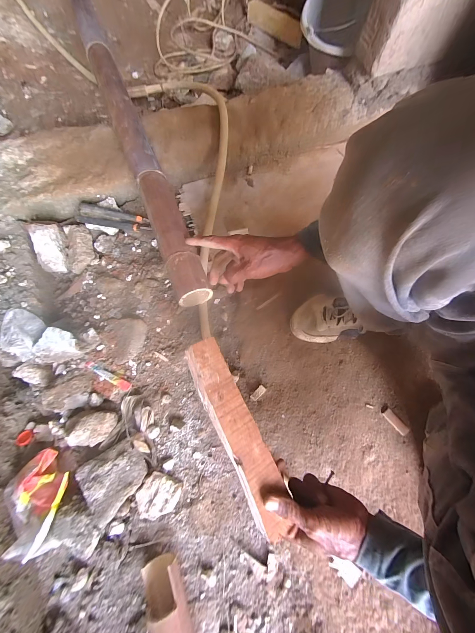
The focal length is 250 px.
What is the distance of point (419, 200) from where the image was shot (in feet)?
0.396

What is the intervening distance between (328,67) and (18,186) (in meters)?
0.880

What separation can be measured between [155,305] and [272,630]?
0.604 metres

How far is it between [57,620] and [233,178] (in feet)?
3.113

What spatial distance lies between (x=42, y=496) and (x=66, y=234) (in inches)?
20.80

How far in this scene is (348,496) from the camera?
0.348 m

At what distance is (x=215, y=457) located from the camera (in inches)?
19.15

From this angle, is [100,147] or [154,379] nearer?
[154,379]

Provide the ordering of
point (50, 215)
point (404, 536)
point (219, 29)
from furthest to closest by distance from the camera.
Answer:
point (219, 29), point (50, 215), point (404, 536)

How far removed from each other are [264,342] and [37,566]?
1.827 ft

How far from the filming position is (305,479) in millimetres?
367

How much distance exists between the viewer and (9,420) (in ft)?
1.606

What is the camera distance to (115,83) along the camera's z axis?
0.587m

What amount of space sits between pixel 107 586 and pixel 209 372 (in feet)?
1.433

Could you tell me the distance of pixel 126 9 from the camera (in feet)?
3.364

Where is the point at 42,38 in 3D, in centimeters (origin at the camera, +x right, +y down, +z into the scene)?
(-68.8, -97.8, 88.8)

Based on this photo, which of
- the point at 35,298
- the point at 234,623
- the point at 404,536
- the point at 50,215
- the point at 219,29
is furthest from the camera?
the point at 219,29

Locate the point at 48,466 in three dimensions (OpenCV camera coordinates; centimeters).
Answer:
(-34.4, 27.2, 45.9)

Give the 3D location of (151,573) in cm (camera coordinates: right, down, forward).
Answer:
(-13.9, 41.5, 40.8)

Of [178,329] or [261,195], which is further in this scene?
[261,195]

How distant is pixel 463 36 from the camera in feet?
2.066

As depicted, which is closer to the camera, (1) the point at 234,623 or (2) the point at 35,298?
(1) the point at 234,623

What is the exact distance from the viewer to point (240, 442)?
32.9 cm
